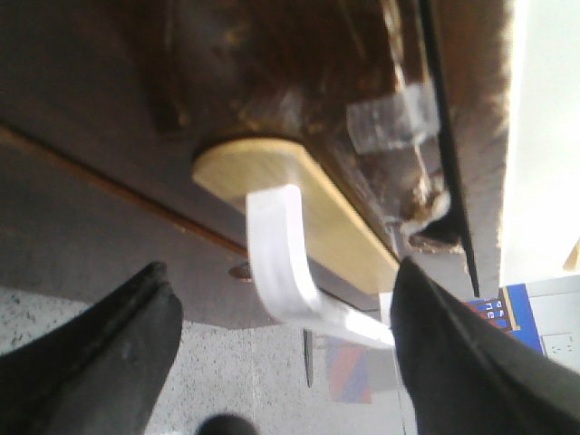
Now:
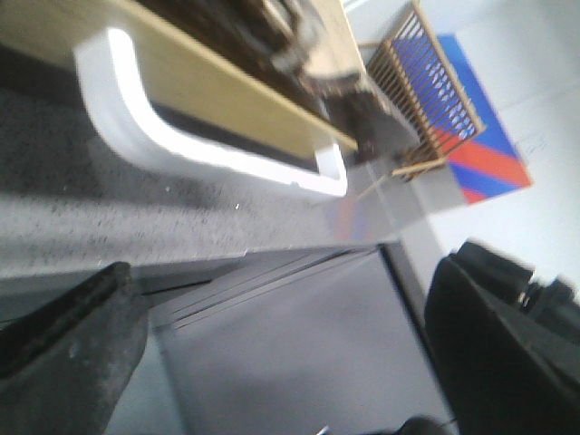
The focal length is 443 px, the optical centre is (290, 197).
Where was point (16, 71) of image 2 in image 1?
moved
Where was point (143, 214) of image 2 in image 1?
out of view
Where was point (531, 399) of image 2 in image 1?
on the gripper
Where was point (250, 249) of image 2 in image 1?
out of view
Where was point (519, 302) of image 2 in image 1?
out of view
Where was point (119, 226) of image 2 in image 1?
out of view
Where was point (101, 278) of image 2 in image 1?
on the gripper
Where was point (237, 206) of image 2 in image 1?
out of view
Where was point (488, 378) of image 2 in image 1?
on the gripper
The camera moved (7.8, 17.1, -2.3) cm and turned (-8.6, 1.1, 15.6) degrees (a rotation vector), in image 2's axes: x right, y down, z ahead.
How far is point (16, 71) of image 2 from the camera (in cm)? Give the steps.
In image 1: it moved, so can't triangulate
Estimated depth ≈ 10.6 cm
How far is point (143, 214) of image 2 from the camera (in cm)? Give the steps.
In image 1: out of view, so can't triangulate
Estimated depth ≈ 30.3 cm
